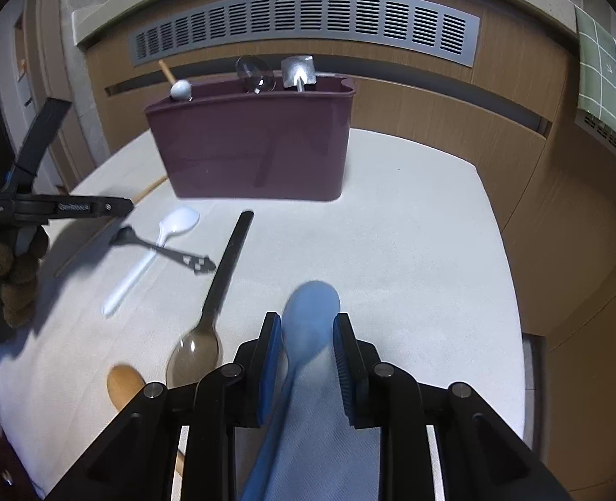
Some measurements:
[request] How far away does the caddy at (257,144) sit from the point where this was shot?
[reply] Approximately 201 mm.
[request] I'd like to know which is nearer the camera: the wooden spoon at (124,383) or the black-handled spoon at (219,288).
[reply] The wooden spoon.
[request] Of the two, the blue plastic spoon at (308,313) and the white plastic spoon at (181,220), which one is farther back?
[reply] The white plastic spoon.
[request] how far away is pixel (402,208) from the camera in this shot
[reply] Approximately 238 mm.
[request] Which is nearer to us in this shot, the white ball-ended utensil at (180,90) or pixel (195,318)?
[reply] Pixel (195,318).
[request] I'm trying to tell which is farther from the camera, pixel (304,322) or pixel (243,122).
[reply] Pixel (243,122).
